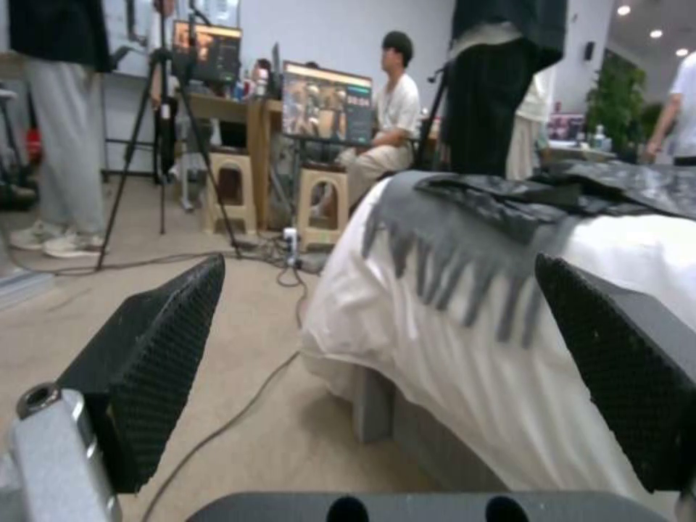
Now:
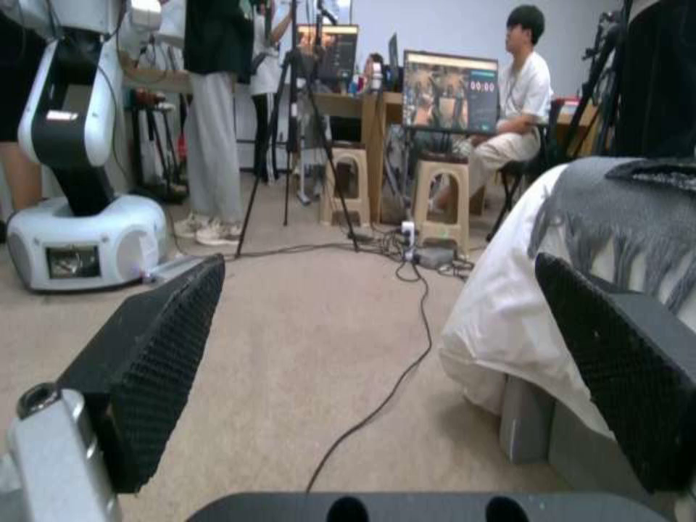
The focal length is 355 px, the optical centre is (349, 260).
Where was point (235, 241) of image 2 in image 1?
[95, 253]
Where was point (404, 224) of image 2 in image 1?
[286, 230]
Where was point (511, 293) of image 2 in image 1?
[350, 290]
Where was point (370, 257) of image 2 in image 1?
[253, 264]
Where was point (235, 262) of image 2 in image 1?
[95, 275]
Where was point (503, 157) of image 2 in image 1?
[381, 168]
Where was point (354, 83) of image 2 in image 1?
[239, 87]
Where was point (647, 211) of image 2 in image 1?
[433, 217]
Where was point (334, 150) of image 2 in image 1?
[214, 155]
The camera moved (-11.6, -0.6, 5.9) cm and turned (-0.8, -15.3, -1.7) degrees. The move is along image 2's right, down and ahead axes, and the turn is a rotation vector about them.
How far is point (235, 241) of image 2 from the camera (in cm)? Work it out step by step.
Match in image 1: (95, 253)
Lens distortion: small
Without the rotation = (95, 253) rotated by (0.8, 15.3, 1.7) degrees = (218, 244)
Parallax in x = 218 - 235 = -17 px
Pixels from centre = 218 - 349 = -131 px
Depth = (focal length * move right - pixels from centre * move ahead) / parallax = (355 * (-11.6) - (-131) * 5.9) / (-17) = (-4118 - (-772.9)) / (-17) = -3345.1 / (-17) = 196.8 cm
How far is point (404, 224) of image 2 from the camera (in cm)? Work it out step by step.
Match in image 1: (286, 230)
Lens distortion: small, but non-square pixels can throw off triangulation
Depth ≈ 193.1 cm
